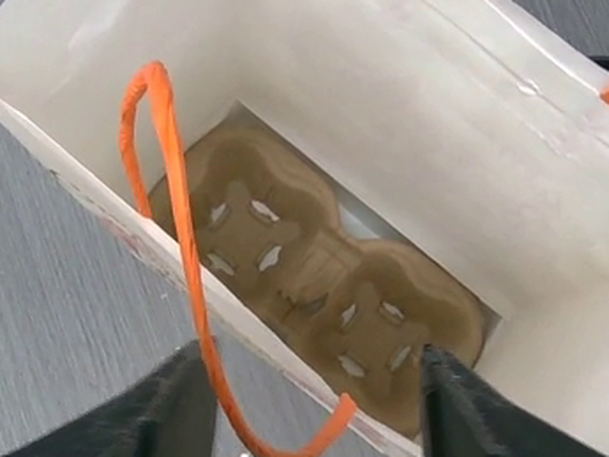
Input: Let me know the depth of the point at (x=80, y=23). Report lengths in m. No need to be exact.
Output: 0.22 m
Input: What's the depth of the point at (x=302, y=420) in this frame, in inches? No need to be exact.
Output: 17 in
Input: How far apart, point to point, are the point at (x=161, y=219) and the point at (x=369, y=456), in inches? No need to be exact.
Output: 8 in
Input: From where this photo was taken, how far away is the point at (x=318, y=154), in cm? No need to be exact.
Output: 41 cm
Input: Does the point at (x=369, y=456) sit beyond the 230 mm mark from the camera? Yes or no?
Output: yes
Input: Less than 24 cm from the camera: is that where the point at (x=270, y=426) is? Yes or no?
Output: no
